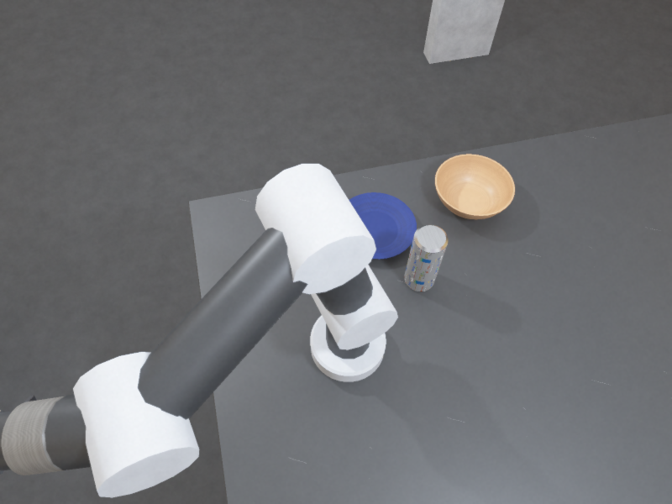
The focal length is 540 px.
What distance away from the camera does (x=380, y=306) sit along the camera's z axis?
69.1 cm

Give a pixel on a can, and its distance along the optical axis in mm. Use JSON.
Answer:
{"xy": [425, 257], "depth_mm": 837}

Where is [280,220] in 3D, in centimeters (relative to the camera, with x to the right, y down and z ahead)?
(-5.4, -3.1, 52.3)

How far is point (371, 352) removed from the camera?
836 millimetres

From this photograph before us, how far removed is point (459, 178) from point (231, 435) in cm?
63.2

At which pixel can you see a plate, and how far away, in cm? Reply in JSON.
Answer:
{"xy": [385, 223], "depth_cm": 100.7}

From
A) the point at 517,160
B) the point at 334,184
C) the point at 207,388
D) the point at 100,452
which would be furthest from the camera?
the point at 517,160

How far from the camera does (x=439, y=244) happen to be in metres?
0.827

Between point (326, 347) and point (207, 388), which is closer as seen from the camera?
point (207, 388)

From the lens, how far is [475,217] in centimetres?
96.7

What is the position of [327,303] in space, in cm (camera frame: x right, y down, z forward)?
(-1.1, 6.4, 66.1)

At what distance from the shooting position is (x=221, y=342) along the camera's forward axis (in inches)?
19.55

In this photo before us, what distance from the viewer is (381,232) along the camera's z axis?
996 millimetres

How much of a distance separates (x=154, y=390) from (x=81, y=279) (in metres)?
1.514

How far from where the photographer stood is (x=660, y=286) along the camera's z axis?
0.946m

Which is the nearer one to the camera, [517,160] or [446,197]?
[446,197]

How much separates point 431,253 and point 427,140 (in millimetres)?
1463

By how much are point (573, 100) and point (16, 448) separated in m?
2.421

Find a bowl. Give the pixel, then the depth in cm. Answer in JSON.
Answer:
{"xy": [474, 186], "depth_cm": 105.6}

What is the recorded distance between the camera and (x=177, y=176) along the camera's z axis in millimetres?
2074
